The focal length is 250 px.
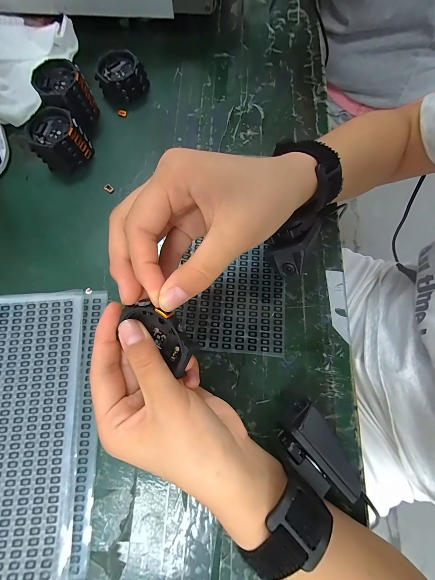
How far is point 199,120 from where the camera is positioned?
1.018 ft

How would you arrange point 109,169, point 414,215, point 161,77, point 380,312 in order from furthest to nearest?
point 414,215
point 380,312
point 161,77
point 109,169

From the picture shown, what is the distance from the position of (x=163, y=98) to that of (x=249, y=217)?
290 millimetres

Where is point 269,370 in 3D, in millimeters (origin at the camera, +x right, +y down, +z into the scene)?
(49, 75, 231)

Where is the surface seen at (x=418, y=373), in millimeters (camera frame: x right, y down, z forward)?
(258, 108, 317)

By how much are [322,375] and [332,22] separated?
51.6cm

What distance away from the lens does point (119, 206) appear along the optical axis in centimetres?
15.0

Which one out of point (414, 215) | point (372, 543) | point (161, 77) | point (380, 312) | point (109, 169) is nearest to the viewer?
point (372, 543)

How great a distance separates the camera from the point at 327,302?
0.25 metres

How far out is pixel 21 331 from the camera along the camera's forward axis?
0.754ft

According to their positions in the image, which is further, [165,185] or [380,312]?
[380,312]

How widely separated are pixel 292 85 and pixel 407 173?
18.4cm

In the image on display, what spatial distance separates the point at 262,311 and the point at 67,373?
0.19 meters

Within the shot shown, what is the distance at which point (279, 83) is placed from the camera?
326 millimetres

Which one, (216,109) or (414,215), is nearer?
(216,109)

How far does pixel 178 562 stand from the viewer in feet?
0.62

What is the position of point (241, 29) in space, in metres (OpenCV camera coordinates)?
(0.035, -0.374, 0.356)

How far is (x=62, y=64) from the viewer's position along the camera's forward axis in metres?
0.28

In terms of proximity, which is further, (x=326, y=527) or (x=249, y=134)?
(x=249, y=134)

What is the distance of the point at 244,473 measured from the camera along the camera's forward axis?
5.74 inches

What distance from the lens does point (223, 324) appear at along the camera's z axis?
0.789 ft

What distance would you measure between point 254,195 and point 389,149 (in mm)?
187

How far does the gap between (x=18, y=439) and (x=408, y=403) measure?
438 mm
